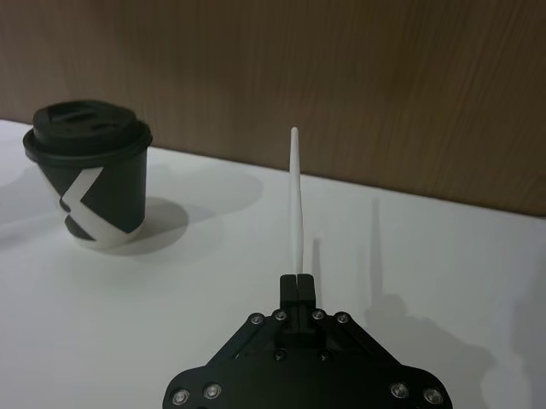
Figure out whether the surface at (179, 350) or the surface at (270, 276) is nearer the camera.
The surface at (179, 350), by the look of it.
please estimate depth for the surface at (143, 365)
8.3 inches, roughly.
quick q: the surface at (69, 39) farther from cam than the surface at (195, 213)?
yep
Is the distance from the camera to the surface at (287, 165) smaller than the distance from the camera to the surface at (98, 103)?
nope
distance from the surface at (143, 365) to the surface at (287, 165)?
Best guess: 12.0 inches.
